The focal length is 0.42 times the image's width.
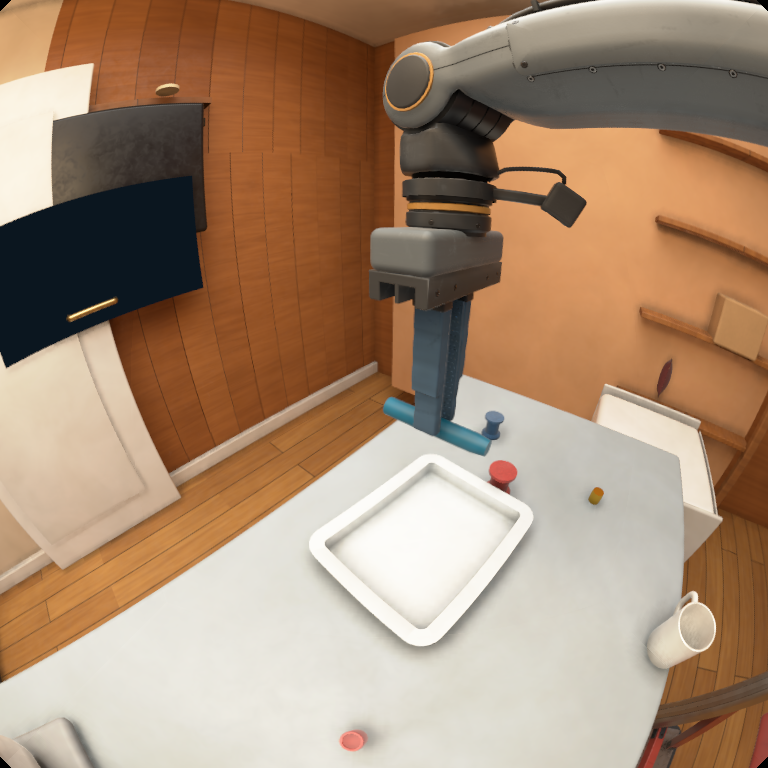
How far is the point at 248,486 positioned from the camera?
4.974ft

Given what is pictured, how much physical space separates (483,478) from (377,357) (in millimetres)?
2015

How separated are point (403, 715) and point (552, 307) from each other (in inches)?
55.72

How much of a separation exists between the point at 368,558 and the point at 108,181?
4.656ft

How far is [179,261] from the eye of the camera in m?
1.058

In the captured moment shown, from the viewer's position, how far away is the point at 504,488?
52.7 centimetres

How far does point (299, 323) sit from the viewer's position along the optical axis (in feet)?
6.097

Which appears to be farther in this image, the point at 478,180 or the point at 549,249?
the point at 549,249

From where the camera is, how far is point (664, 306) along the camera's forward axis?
0.899 meters

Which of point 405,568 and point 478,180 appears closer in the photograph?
point 478,180

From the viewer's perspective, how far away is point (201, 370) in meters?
1.442

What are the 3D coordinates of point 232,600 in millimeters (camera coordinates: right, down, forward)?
(-220, 314, 358)

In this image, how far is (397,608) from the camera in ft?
1.200

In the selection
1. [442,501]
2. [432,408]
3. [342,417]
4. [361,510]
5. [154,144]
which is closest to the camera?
[432,408]

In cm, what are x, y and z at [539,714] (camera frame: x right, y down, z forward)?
(18.9, 40.2, 20.8)

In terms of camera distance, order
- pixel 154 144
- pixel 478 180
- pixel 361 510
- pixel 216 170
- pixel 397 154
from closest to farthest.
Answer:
1. pixel 478 180
2. pixel 361 510
3. pixel 154 144
4. pixel 216 170
5. pixel 397 154

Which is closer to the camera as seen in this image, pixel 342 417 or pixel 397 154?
pixel 397 154

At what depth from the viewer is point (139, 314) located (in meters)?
1.098

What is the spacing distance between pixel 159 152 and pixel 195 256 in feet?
1.586

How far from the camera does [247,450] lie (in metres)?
1.758

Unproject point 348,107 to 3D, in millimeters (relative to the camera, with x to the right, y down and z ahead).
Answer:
(-220, -1713, 1475)

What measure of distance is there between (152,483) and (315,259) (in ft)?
4.979

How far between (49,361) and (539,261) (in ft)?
6.545
